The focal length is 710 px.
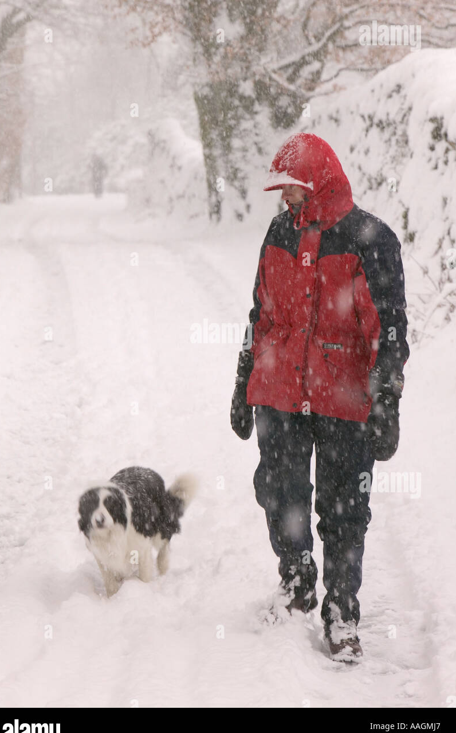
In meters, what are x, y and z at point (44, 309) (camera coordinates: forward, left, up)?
(11.71, 3.04, 0.94)

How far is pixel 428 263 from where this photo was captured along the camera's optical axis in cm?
785

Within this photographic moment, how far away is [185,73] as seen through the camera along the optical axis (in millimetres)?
15816

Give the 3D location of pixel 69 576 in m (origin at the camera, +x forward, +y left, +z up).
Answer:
(4.48, 1.01, -1.33)

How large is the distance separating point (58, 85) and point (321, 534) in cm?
5604

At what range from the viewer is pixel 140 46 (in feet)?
71.0

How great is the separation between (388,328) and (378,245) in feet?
1.17

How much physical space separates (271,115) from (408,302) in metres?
8.91

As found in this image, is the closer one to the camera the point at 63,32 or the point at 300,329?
the point at 300,329

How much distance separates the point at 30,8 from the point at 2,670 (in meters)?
18.3

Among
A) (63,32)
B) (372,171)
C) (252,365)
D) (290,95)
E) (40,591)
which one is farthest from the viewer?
(63,32)

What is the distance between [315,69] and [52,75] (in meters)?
32.7

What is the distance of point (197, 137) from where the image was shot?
126 feet

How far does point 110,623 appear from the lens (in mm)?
3773

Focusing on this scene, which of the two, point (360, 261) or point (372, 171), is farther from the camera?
point (372, 171)

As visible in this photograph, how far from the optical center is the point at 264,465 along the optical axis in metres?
3.45

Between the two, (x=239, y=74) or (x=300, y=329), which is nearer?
(x=300, y=329)

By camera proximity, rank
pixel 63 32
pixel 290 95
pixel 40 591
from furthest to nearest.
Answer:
1. pixel 63 32
2. pixel 290 95
3. pixel 40 591

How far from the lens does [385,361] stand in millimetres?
3012

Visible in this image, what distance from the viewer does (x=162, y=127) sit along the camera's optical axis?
24.4 meters

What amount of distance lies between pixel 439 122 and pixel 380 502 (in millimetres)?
4952

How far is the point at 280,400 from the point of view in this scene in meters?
3.24

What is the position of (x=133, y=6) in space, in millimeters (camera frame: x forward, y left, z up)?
(15879, 2131, 8136)
